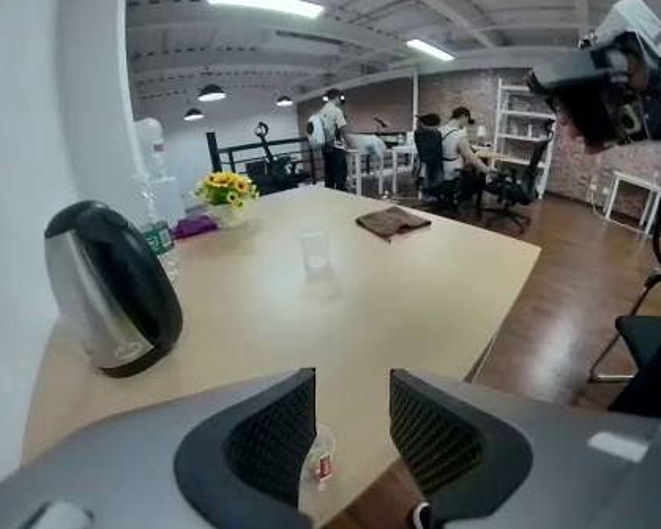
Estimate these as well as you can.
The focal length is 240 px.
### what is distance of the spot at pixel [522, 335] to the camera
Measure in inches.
It's about 42.6 in away.

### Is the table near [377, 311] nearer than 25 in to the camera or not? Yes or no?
Yes

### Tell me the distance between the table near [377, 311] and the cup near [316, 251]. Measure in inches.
About 7.1 in.

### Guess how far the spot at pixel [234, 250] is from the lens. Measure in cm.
Approximately 57.3 cm.

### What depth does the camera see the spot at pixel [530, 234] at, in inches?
About 83.0 in.

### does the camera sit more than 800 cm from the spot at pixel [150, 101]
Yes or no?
No

